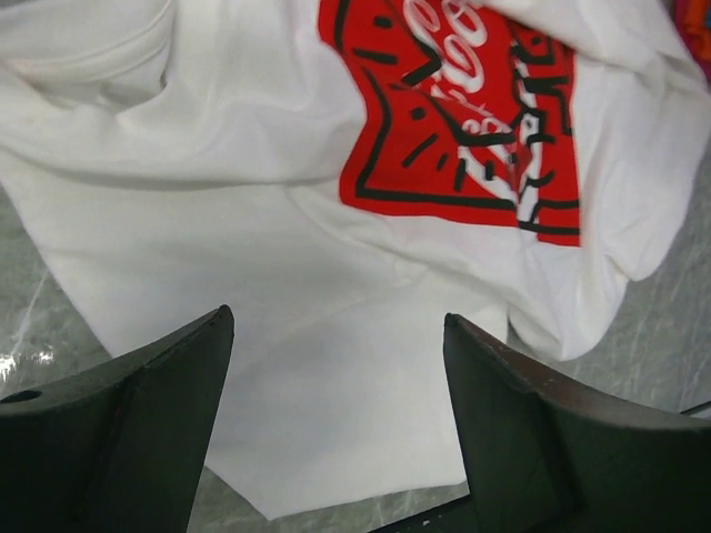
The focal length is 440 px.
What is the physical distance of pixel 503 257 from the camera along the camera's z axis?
0.29m

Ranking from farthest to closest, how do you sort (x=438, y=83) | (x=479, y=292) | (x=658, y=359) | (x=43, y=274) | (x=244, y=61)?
(x=658, y=359) → (x=479, y=292) → (x=438, y=83) → (x=244, y=61) → (x=43, y=274)

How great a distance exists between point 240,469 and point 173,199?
0.490 ft

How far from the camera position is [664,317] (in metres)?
0.48

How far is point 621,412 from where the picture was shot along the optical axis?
0.223 ft

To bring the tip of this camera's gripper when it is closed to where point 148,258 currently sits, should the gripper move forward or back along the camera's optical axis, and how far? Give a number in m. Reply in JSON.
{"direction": "forward", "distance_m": 0.058}

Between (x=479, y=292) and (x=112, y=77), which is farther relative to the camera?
(x=479, y=292)

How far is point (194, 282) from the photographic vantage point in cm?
22.0

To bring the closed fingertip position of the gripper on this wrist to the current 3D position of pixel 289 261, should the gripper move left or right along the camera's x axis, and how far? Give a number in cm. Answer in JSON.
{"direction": "left", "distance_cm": 3.0}

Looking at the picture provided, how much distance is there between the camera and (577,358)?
401 millimetres

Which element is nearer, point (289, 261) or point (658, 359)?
point (289, 261)

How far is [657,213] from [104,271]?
0.48 meters

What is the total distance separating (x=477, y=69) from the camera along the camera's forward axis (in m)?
0.31

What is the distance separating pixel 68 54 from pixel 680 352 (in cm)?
63.8

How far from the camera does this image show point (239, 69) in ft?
0.73

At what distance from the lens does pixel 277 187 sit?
239 mm

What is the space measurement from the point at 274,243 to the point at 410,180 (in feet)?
0.29

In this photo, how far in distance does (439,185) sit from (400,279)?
0.07m

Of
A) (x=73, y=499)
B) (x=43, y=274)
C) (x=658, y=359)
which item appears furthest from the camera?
(x=658, y=359)

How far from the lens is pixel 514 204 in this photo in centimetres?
28.5

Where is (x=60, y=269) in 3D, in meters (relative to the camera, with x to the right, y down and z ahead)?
(-0.129, 0.000, 0.190)

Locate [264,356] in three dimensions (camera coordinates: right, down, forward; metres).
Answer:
(-0.049, 0.049, 0.242)

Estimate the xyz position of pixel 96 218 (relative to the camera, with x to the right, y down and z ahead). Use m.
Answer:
(-0.117, -0.023, 0.196)

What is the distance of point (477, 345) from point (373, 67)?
20.4 centimetres

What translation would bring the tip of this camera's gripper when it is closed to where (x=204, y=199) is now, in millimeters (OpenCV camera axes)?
(-70, -53, 70)

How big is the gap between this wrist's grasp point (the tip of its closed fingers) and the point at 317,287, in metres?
0.11

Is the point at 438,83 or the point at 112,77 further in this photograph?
the point at 438,83
